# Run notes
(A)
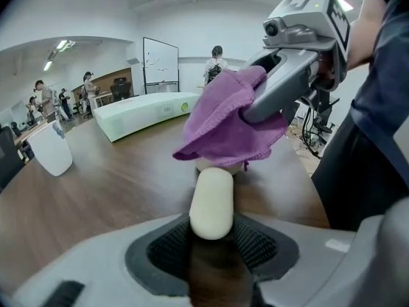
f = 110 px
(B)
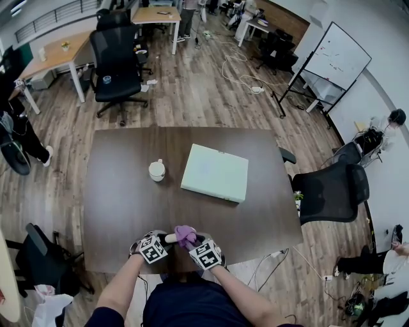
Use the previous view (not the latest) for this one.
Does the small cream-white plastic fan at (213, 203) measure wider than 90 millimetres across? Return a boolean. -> false
